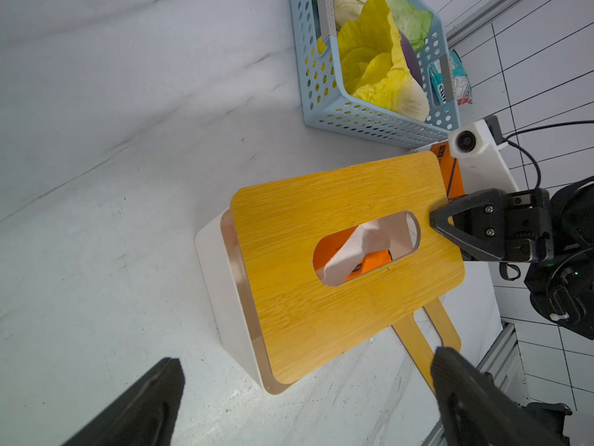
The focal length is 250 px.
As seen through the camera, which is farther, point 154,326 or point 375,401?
point 375,401

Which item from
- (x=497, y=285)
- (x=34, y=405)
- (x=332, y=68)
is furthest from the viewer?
(x=497, y=285)

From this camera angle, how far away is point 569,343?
1.962 ft

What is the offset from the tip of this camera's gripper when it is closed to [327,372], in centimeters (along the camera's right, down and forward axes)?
(3.9, 12.4, 21.8)

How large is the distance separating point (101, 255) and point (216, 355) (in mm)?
132

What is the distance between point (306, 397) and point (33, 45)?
1.313 feet

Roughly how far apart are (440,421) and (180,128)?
22.64 inches

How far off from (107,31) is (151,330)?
0.253 metres

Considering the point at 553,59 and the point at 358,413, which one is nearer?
the point at 358,413

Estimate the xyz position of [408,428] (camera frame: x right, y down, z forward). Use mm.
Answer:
(170, 295, 385)

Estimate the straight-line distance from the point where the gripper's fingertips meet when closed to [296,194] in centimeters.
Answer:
10.8

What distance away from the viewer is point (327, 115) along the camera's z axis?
0.318 metres

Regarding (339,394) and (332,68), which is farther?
(339,394)

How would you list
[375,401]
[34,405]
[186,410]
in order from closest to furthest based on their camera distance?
1. [34,405]
2. [186,410]
3. [375,401]

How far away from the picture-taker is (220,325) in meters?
0.230

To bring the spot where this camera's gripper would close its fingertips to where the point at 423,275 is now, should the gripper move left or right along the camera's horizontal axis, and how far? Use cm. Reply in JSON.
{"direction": "right", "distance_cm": 11.2}

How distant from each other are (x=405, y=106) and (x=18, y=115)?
1.338 feet

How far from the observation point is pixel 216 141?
0.882ft

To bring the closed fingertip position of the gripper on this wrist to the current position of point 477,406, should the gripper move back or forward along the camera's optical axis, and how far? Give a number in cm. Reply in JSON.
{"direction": "back", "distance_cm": 2.6}

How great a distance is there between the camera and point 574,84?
0.523 m

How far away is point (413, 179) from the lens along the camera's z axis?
0.230 meters

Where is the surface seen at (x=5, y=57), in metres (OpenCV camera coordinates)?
(-0.217, -0.115, 0.184)

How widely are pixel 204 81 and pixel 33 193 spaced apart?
17.9 cm

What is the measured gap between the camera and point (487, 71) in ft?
2.066

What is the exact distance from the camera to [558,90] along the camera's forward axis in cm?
54.0

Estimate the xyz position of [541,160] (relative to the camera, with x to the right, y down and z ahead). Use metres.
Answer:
(0.557, -0.133, 0.580)

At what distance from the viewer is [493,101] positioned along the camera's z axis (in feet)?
2.064
